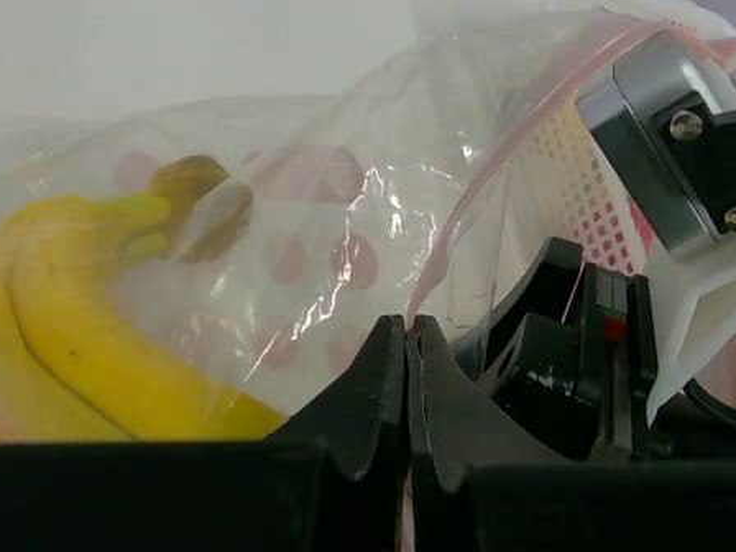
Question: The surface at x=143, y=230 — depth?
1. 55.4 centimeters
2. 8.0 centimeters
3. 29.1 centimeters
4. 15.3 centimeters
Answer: 3. 29.1 centimeters

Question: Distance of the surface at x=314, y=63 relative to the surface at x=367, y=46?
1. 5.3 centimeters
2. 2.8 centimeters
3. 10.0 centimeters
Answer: 1. 5.3 centimeters

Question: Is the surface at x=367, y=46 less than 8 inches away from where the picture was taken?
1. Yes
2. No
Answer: 2. No

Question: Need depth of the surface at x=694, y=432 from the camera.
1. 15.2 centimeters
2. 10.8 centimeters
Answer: 1. 15.2 centimeters

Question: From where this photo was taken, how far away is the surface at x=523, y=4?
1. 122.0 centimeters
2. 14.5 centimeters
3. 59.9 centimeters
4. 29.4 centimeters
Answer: 3. 59.9 centimeters

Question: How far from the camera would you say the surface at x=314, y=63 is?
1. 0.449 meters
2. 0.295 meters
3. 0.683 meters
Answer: 1. 0.449 meters

